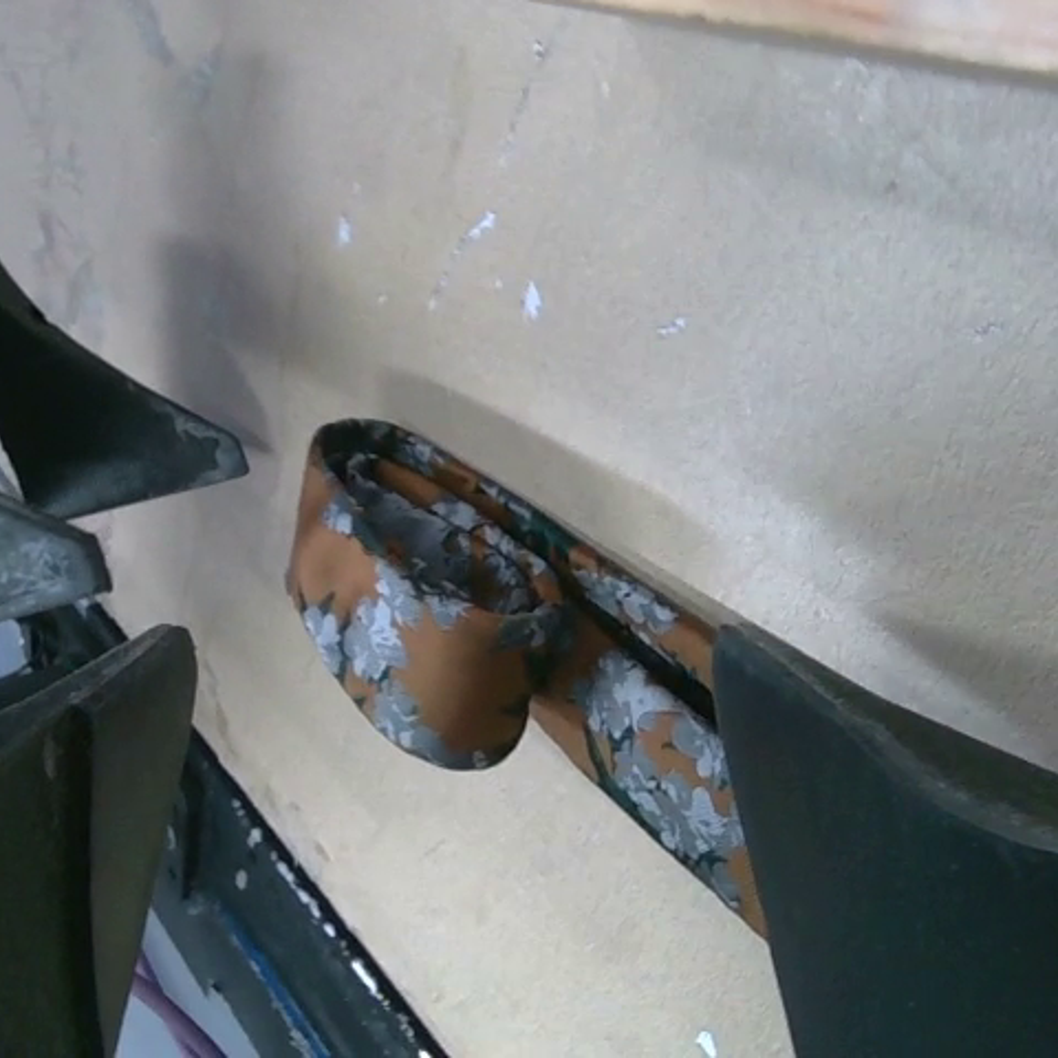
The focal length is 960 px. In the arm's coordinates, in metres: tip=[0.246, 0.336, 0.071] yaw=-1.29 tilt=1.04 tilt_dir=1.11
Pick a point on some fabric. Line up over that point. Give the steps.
Fabric: at (481, 627)
Where the gripper would land: (689, 573)
Gap right in the image ≈ -0.015 m
Gap up in the image ≈ -0.006 m
Image right, in the arm's axes = (cos(yaw), sin(yaw)) = (cos(-1.29), sin(-1.29)) = (0.277, -0.961)
Image up, in the arm's axes = (-sin(yaw), cos(yaw)) = (0.961, 0.277)
Move = gap right × image right + gap up × image up = -0.015 × (0.277, -0.961) + (-0.006) × (0.961, 0.277) = (-0.010, 0.013) m
Target = tip + move = (0.246, 0.336) + (-0.010, 0.013) = (0.236, 0.349) m
Distance to move = √((-0.010)² + 0.013²) = 0.016 m
Lined up to begin with (within 0.02 m)? 0.016 < 0.02, so yes
